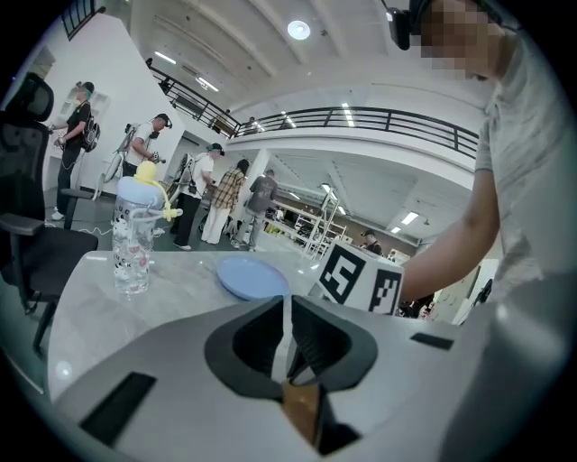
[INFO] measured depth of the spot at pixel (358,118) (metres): 2.106
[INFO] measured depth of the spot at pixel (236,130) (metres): 4.323
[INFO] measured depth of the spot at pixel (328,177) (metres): 3.850
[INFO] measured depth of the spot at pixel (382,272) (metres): 0.103
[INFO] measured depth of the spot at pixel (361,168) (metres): 2.662
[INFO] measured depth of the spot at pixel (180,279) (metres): 0.281
